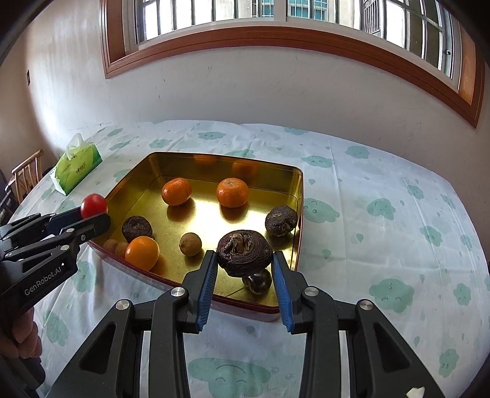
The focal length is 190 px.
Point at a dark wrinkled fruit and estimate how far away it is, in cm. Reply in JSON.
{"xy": [244, 252], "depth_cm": 11.3}
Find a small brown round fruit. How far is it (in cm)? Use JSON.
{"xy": [191, 245], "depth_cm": 18.8}
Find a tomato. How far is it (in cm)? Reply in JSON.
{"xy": [94, 203], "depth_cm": 13.5}
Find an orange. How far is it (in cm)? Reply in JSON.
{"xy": [176, 192], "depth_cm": 23.4}
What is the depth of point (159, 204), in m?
0.26
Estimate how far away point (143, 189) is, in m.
0.27
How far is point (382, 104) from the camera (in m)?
0.38
